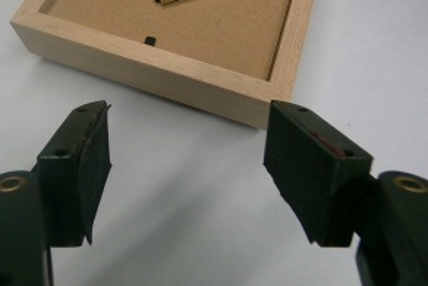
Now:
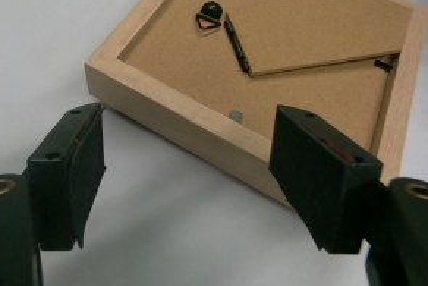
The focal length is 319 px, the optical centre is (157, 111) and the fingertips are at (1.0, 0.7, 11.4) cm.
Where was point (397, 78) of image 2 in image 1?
out of view
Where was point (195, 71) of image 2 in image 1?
[112, 10]
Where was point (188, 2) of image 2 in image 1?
out of view
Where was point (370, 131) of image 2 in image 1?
[277, 31]
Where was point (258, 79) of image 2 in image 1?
[170, 6]
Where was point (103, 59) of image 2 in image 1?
[25, 14]
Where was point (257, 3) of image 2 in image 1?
out of view
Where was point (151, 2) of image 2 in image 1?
out of view
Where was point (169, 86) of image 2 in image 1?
[89, 27]
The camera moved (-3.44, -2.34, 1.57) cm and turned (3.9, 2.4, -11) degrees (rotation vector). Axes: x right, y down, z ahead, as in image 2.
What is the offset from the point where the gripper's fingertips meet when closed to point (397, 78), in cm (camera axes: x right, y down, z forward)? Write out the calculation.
In image 1: out of view, so can't triangulate
Depth by eye ~ 13.6 cm
Right of the camera ~ 10.4 cm
Down from the camera ~ -1.4 cm
Offset = (right, down, depth) - fingertips = (10.4, -1.4, 13.6) - (1.0, 0.7, 11.4) = (9.4, -2.1, 2.2) cm
Is that point where the fingertips would close? no
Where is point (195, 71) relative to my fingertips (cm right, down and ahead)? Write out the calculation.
In image 1: (112, 10)
Lens distortion: small
Without the rotation = (112, 10) rotated by (-3.9, -2.4, 11) degrees = (117, 25)
Disparity in x = 117 - 195 = -78 px
Pixels from centre = 117 - 157 = -40 px
Depth = (focal length * move right - pixels from centre * move ahead) / disparity = (319 * (-3.44) - (-40) * 1.57) / (-78) = (-1097.36 - (-62.8)) / (-78) = -1034.56 / (-78) = 13.3 cm
Right of the camera = (x - centre x) * depth / focal length = (195 - 157) * 13.3 / 319 = 1.6 cm
Down from the camera = (y - centre y) * depth / focal length = (71 - 111) * 13.3 / 319 = -1.7 cm
Offset = (right, down, depth) - fingertips = (1.6, -1.7, 13.3) - (1.0, 0.7, 11.4) = (0.6, -2.4, 1.9) cm
Is that point where the fingertips would close? no
